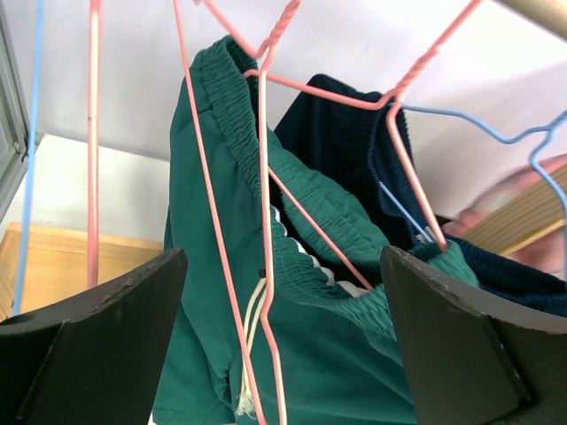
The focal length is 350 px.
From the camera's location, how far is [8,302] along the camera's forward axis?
17.16 inches

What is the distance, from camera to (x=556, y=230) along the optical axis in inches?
13.07

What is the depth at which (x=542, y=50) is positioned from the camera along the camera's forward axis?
20.83 inches

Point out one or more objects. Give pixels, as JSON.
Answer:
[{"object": "blue hanger wire", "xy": [32, 150]}, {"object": "pink hanger", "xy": [265, 176]}]

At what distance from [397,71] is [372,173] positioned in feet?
1.007

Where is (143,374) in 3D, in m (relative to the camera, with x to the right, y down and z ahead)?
(-0.044, 0.049, 0.106)

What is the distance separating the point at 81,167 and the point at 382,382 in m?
0.615

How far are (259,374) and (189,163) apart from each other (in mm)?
237

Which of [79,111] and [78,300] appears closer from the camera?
[78,300]

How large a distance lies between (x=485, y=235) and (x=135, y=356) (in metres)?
0.400

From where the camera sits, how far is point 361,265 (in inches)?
10.67

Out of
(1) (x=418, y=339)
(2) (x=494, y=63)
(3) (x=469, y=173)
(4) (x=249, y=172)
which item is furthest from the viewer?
(3) (x=469, y=173)

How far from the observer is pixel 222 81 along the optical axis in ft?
0.983

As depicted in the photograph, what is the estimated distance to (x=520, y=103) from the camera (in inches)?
24.15

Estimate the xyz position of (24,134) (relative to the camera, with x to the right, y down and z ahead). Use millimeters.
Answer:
(-476, -148, 622)

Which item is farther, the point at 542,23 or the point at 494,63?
the point at 494,63

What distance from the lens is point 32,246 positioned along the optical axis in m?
0.511

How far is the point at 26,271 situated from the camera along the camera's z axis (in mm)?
494
